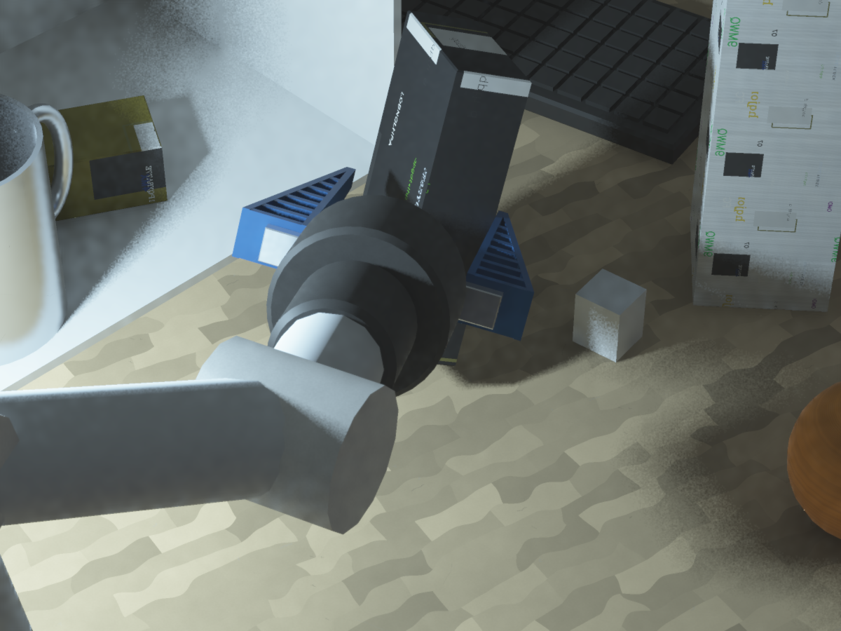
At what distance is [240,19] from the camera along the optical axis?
4.200 ft

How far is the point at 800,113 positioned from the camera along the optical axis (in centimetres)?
105.4

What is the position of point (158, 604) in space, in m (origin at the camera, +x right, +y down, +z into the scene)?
(-0.121, 0.133, 0.989)

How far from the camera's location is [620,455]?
106.0 centimetres

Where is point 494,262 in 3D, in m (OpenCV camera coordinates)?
(0.033, -0.024, 0.971)

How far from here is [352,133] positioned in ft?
4.092

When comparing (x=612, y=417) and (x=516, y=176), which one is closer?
(x=612, y=417)

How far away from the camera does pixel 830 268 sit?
1118mm

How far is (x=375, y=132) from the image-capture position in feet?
4.041

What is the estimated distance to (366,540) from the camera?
3.341 ft

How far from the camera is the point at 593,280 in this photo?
1109 mm

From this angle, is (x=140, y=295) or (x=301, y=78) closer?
(x=140, y=295)

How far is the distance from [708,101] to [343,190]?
0.202 metres

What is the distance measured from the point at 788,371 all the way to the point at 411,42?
0.845 feet

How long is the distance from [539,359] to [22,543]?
0.282 metres

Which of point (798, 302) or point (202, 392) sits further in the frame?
point (798, 302)

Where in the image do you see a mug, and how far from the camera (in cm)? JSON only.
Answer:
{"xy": [31, 226], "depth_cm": 106.3}

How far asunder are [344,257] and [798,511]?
28.1 cm
